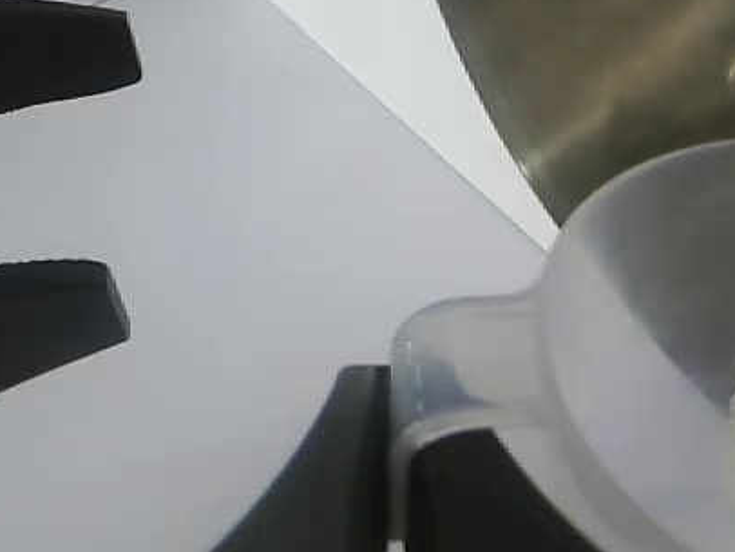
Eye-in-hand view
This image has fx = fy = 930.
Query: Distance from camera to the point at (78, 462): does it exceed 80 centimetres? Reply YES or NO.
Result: NO
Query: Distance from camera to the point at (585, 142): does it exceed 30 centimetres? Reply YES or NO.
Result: NO
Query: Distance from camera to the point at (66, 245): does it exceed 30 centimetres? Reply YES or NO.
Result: YES
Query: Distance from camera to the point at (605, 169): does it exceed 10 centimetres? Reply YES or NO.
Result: YES
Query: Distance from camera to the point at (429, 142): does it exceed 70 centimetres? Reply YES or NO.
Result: NO
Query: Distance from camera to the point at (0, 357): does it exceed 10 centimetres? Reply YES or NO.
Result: YES
